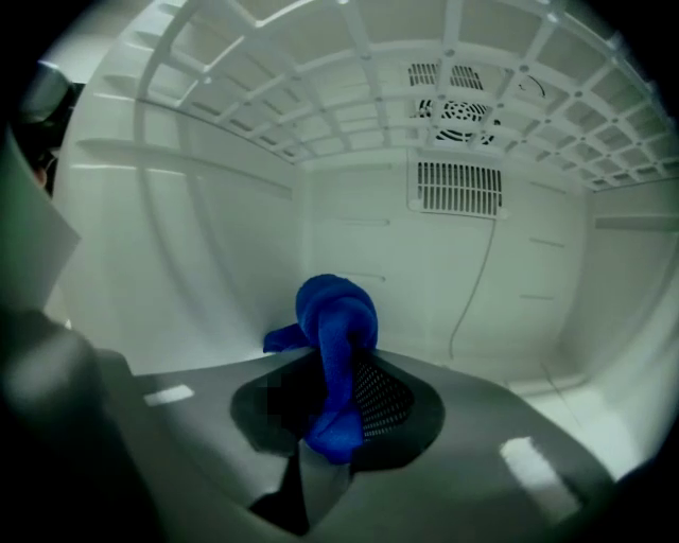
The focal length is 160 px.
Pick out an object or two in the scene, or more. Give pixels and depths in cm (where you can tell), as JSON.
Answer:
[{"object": "vent", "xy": [458, 187], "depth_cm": 12.8}, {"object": "grid shelf", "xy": [317, 95]}, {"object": "fridge floor", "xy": [578, 419]}, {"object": "back wall", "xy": [381, 255], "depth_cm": 16.7}, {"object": "blue cloth", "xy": [337, 317], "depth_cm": 9.4}]

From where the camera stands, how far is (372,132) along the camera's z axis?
0.103m

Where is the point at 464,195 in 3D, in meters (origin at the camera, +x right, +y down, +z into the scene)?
(0.120, -0.072, 0.128)

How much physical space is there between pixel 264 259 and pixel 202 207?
0.072 meters

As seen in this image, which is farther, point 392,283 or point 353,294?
point 392,283

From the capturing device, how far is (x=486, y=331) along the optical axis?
0.136 metres

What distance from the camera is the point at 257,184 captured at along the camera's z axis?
0.403ft

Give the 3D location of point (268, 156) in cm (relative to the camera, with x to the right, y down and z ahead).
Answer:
(-7.0, -10.7, 12.7)

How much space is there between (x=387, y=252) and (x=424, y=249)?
0.038 meters

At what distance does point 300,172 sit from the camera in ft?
0.568

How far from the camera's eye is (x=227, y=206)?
0.331 feet

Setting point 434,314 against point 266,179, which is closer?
point 266,179

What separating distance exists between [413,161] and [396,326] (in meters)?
0.180

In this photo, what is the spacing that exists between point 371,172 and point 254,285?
16.5cm

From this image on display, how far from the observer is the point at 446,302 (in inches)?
5.90

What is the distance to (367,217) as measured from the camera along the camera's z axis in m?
0.166

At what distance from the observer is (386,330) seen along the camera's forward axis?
17.7 cm

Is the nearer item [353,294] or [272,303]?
[353,294]
